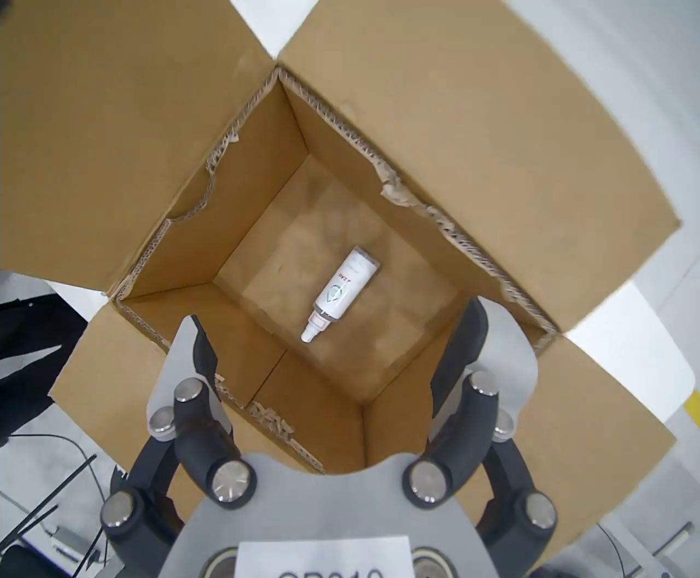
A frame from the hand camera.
Operator: closer to camera: the spot at x=303, y=252 or the spot at x=139, y=93?
Robot: The spot at x=139, y=93
Operator: Work out how far the spot at x=345, y=318 is from the white spray bottle at x=340, y=292. Roughly is fine.
Robot: 6 cm
